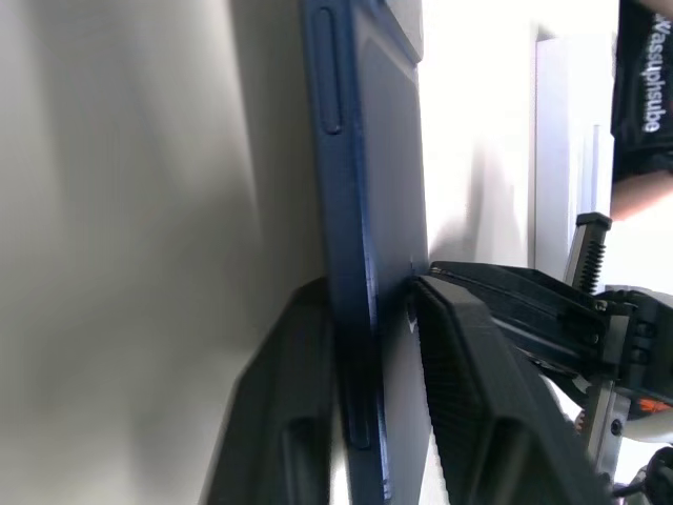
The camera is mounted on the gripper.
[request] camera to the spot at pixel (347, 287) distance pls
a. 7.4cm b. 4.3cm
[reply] a. 7.4cm
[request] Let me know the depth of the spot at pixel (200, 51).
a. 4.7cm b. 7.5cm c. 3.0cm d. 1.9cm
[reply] b. 7.5cm
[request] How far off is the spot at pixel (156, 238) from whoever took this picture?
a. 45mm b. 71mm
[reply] b. 71mm
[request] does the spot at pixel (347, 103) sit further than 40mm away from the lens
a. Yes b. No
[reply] a. Yes
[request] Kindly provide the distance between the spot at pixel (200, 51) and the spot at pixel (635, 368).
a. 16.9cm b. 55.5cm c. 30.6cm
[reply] a. 16.9cm
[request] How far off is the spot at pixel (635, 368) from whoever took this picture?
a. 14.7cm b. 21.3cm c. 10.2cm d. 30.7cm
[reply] a. 14.7cm
